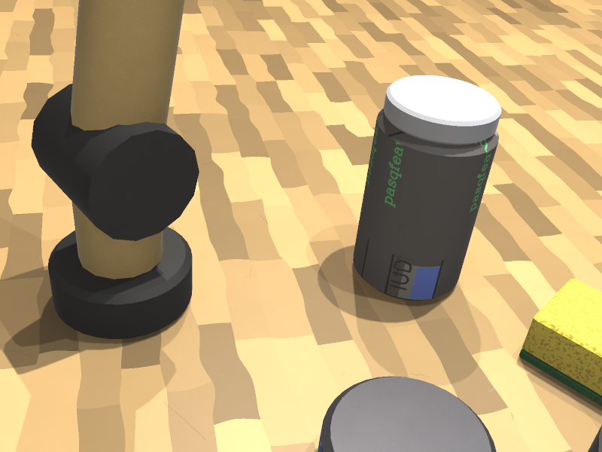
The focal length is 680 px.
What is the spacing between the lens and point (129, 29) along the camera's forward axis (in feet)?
1.063

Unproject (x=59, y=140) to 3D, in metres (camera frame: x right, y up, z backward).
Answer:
(-0.128, 0.045, -0.360)

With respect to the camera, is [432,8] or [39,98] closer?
[39,98]

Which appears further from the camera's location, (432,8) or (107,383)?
(432,8)

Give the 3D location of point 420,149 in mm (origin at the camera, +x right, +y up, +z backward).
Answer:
(69, 44, -394)

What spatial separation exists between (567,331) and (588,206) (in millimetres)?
226

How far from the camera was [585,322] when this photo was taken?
15.99 inches

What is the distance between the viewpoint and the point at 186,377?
0.388 m

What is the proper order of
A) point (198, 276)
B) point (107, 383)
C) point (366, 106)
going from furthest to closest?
point (366, 106), point (198, 276), point (107, 383)

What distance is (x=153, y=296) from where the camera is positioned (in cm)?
39.5

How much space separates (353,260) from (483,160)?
12.3 centimetres

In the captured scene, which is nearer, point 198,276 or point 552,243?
point 198,276

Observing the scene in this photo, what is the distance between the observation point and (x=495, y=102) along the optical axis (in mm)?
412

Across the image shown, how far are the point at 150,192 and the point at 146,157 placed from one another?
0.072ft

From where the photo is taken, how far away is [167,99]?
0.362m

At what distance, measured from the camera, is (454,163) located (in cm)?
39.5

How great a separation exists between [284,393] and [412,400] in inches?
3.06

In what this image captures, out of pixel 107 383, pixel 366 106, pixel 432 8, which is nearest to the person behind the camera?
pixel 107 383

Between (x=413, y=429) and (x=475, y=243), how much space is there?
22.9 centimetres

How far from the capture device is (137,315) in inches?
15.58

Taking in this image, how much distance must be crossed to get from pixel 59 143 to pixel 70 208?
0.541 ft

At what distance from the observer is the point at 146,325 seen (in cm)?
40.3

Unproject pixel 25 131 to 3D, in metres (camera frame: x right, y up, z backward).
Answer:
(-0.244, 0.084, -0.603)
